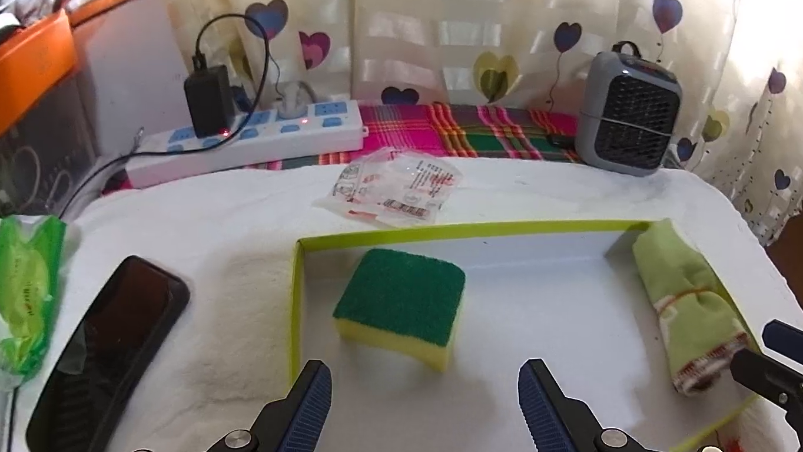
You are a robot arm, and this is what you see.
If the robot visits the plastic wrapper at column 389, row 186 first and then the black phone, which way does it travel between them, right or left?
Left.
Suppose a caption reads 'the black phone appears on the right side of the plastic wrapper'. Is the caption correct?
No.
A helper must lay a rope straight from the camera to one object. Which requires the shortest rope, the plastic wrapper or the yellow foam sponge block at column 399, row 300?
The yellow foam sponge block.
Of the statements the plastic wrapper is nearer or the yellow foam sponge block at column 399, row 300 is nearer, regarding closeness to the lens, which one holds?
The yellow foam sponge block is nearer.
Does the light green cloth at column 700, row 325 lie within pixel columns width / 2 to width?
Yes.
